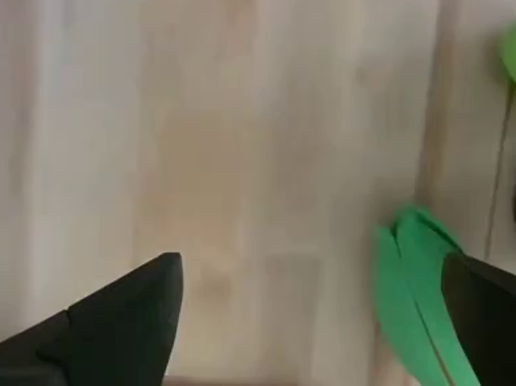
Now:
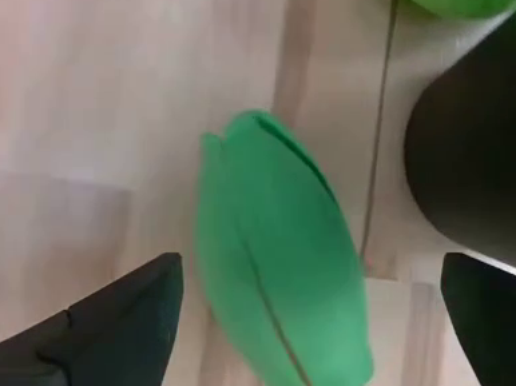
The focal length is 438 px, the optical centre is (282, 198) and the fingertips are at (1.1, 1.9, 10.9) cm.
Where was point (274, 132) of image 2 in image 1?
[430, 225]
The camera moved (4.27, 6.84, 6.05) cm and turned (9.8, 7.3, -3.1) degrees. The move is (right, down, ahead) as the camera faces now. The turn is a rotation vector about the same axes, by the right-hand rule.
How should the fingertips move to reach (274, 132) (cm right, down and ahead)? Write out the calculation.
Same point in image 1: (430, 225)
Lens distortion: small
With the camera's turn undone = (430, 225) rotated by (-9.8, -7.3, 3.1) degrees = (369, 306)
Disparity in y = 306 - 132 = 174 px
Pixels from centre = 306 - 198 = 108 px
Depth = (focal length * move down - pixels from centre * move ahead) / disparity = (438 * 6.84 - 108 * 6.05) / 174 = (2995.92 - 653.4) / 174 = 2342.52 / 174 = 13.5 cm
Right of the camera = (x - centre x) * depth / focal length = (274 - 282) * 13.5 / 438 = -0.2 cm
Down from the camera = (y - centre y) * depth / focal length = (132 - 198) * 13.5 / 438 = -2.0 cm
From the fingertips = (right, down, depth) - fingertips = (-0.2, -2.0, 13.5) - (1.1, 1.9, 10.9) = (-1.3, -3.9, 2.6) cm
Between the fingers? no
